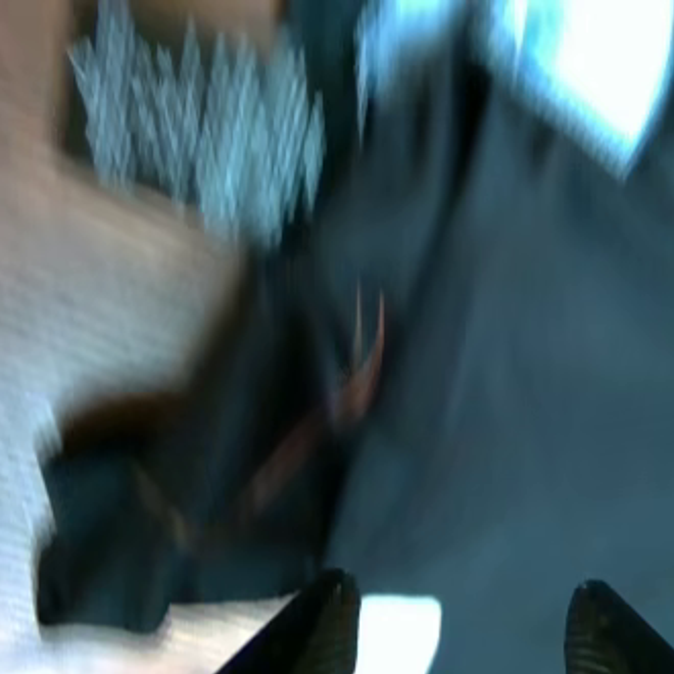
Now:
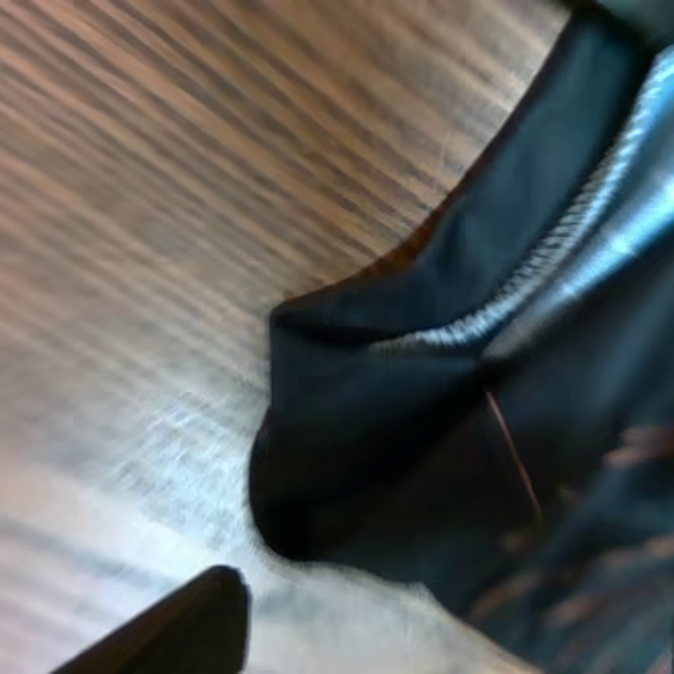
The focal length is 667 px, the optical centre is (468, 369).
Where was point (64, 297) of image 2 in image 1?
out of view
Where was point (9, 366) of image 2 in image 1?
out of view
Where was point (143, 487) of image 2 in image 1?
out of view
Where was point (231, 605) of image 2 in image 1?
on the gripper
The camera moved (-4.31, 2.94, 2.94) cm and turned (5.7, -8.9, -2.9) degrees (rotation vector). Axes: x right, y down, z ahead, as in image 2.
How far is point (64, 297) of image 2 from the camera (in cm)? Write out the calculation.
Same point in image 1: out of view, so can't triangulate
Depth by eye ~ 10.5 cm
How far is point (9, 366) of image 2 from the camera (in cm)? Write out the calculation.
Same point in image 1: out of view, so can't triangulate
Depth by eye ~ 10.8 cm
